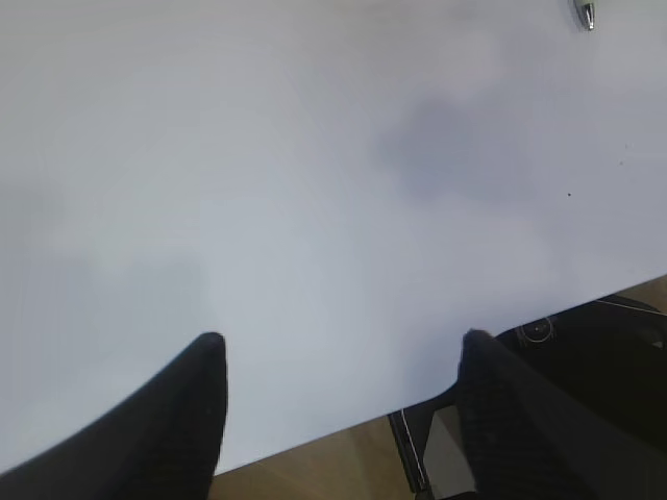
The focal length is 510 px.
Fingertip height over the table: 224 mm
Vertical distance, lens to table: 346 mm
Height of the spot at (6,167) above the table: 0 mm
